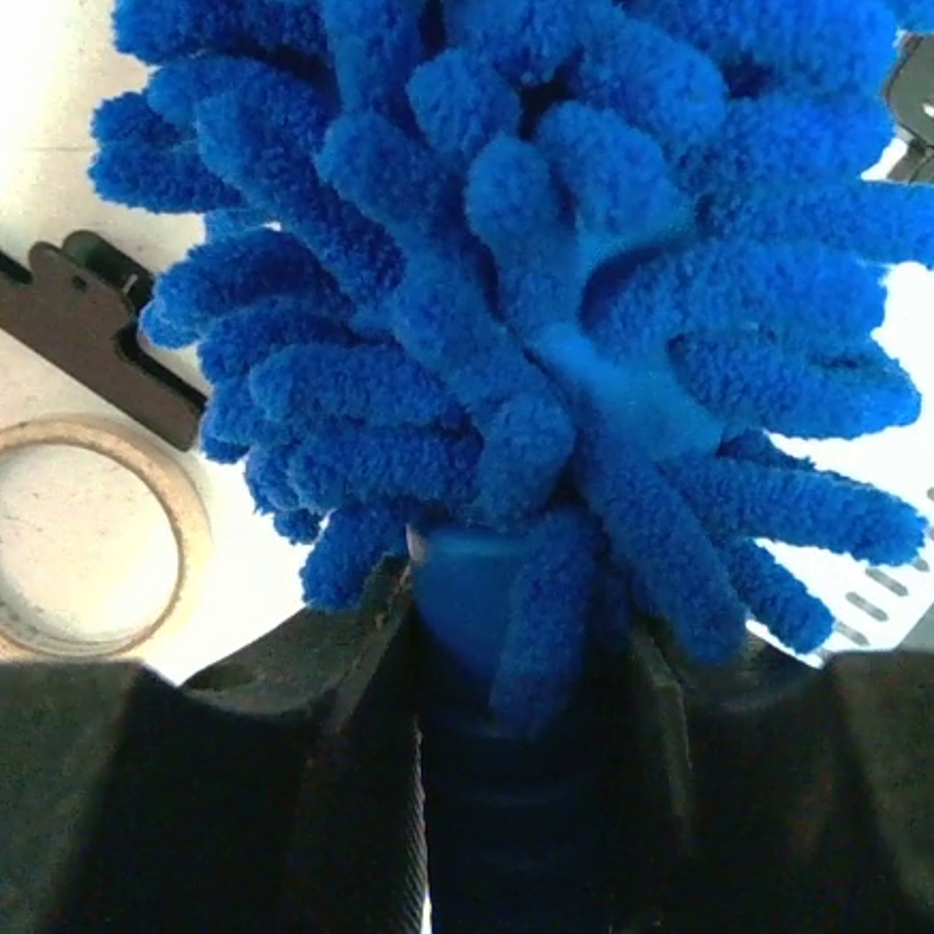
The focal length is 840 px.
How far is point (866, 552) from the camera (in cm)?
10.3
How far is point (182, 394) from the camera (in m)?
0.270
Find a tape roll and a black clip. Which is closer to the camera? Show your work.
Tape roll: pixel (3, 625), depth ≈ 29.1 cm
Black clip: pixel (69, 304), depth ≈ 25.7 cm
Comparison: 25.7 < 29.1
Closer to the camera: black clip
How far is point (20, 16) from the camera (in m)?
0.255
